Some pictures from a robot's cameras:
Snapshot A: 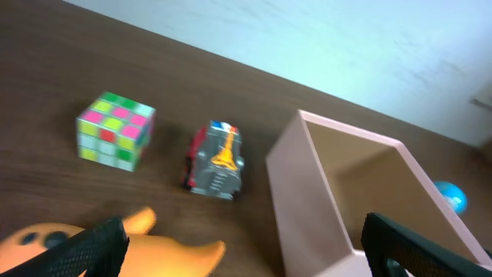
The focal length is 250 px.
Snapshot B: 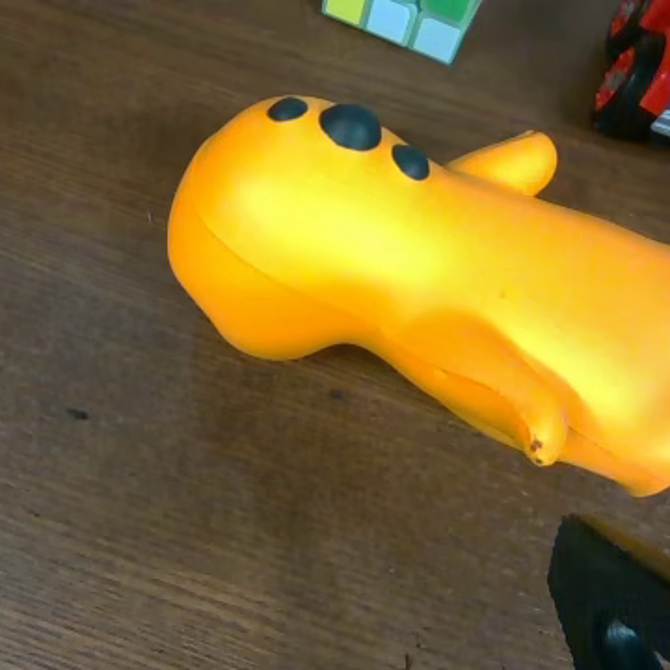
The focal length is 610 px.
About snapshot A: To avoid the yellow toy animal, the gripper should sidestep right.
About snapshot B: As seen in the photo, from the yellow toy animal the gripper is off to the left.
